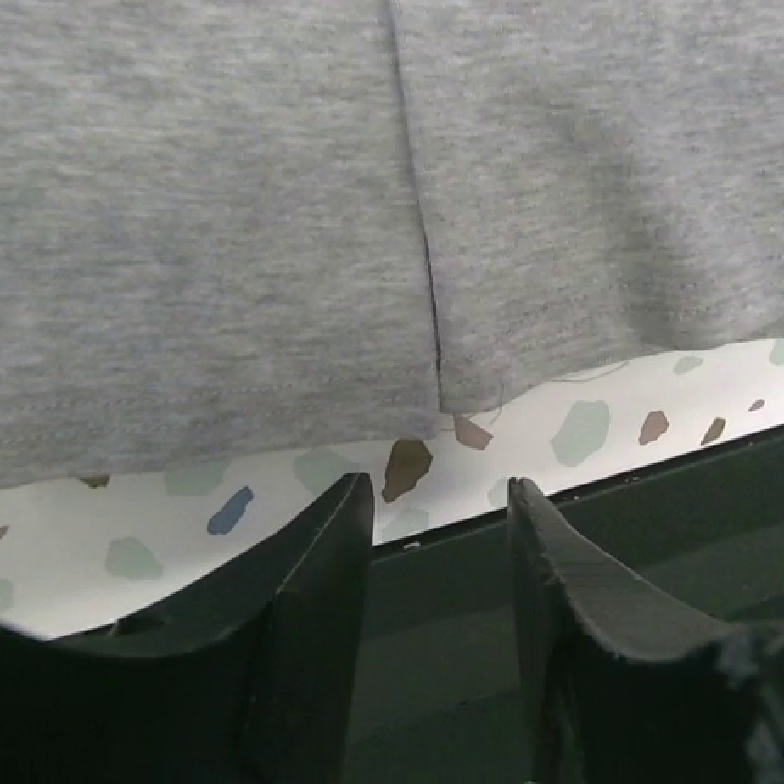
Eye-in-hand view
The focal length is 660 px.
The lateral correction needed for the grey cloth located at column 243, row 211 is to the left.
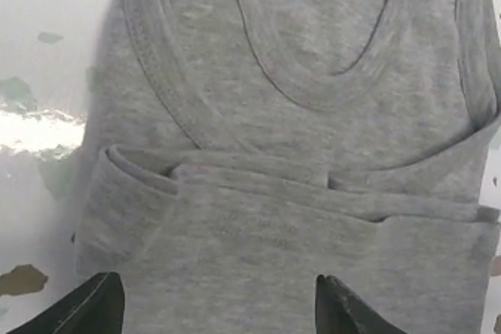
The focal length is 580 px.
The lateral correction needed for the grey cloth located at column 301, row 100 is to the right.
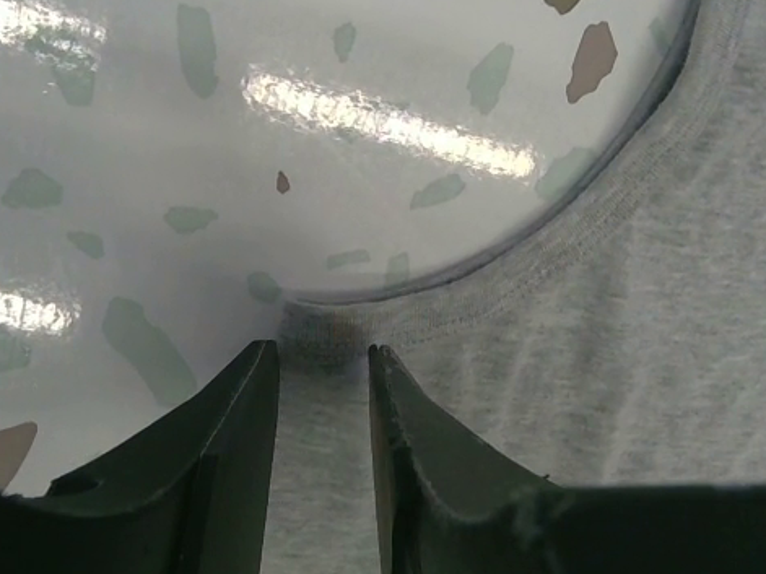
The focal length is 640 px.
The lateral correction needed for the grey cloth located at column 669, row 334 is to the right.
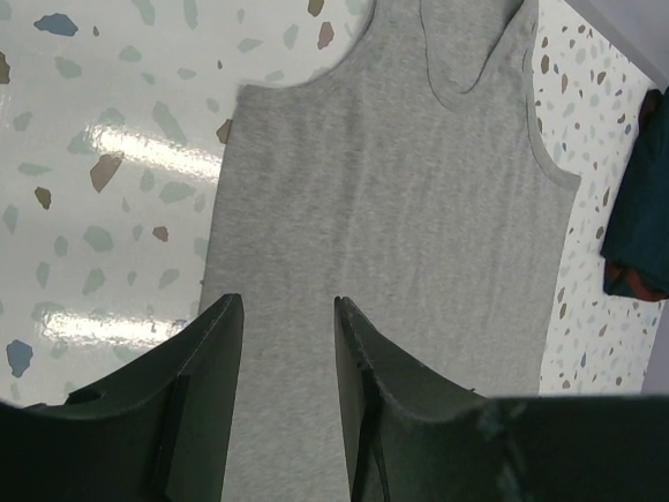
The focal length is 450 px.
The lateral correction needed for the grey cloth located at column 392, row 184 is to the right.
